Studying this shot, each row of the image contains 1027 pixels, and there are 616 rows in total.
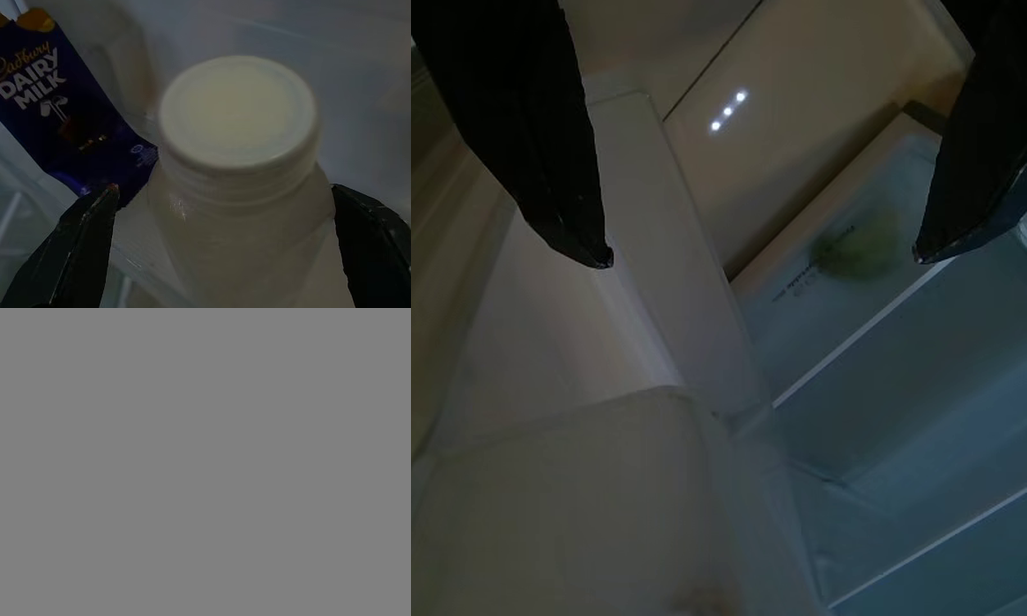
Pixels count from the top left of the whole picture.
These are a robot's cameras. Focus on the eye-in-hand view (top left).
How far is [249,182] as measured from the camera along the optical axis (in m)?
0.081

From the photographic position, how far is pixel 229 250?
100 mm

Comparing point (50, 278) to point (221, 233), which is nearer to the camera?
point (50, 278)

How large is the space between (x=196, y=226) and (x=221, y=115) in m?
0.031

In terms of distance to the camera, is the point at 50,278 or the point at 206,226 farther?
the point at 206,226

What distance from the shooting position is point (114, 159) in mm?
181

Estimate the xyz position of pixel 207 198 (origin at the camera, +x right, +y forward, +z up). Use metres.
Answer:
(0.001, 0.084, -0.011)

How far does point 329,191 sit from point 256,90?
0.164 ft

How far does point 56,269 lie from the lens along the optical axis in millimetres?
70

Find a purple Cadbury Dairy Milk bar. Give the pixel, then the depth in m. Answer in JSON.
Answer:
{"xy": [48, 110], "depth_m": 0.164}

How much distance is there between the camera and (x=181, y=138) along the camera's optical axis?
0.276 feet

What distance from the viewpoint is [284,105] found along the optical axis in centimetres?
8.6

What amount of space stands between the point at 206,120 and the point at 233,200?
0.78 inches

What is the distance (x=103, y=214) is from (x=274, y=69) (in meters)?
0.057

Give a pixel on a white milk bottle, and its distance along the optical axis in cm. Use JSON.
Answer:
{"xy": [237, 172], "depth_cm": 7.9}

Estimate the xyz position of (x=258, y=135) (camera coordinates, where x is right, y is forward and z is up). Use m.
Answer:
(0.012, 0.082, 0.004)

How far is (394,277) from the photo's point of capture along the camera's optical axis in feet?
0.248

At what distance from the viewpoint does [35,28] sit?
0.495 feet
